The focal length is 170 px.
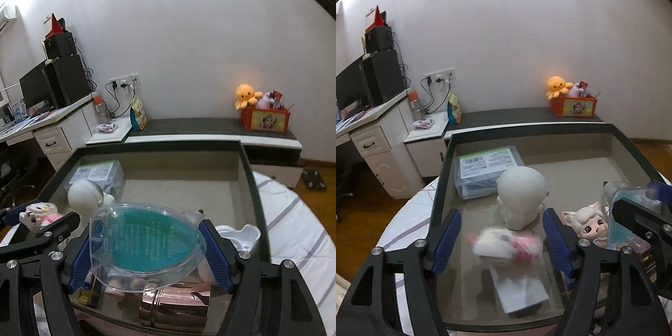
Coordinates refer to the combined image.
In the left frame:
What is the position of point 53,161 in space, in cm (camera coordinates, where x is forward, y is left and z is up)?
(102.7, 82.1, 5.9)

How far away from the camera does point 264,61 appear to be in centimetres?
85.1

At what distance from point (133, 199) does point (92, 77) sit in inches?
51.14

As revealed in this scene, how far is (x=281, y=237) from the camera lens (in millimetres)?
155

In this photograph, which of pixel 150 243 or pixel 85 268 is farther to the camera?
pixel 150 243

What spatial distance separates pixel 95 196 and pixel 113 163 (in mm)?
94

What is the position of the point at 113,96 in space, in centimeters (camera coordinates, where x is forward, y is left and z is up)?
(120.8, 41.8, 57.5)

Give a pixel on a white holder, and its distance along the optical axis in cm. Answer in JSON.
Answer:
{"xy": [240, 235], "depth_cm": 12.6}

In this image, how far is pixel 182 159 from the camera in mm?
252

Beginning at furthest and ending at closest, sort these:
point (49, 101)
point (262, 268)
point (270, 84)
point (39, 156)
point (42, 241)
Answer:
point (39, 156), point (49, 101), point (270, 84), point (42, 241), point (262, 268)

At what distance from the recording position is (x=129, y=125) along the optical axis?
3.856 feet

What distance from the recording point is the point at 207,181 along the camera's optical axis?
0.245 metres

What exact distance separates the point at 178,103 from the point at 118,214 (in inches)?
47.28

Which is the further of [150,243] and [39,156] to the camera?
[39,156]

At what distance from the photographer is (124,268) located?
86mm

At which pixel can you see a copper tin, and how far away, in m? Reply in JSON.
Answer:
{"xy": [174, 304], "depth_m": 0.090}

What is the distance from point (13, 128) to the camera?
1115mm

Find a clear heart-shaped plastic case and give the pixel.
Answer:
(147,235)

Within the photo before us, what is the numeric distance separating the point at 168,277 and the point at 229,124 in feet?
3.777

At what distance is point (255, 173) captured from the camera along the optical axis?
253mm
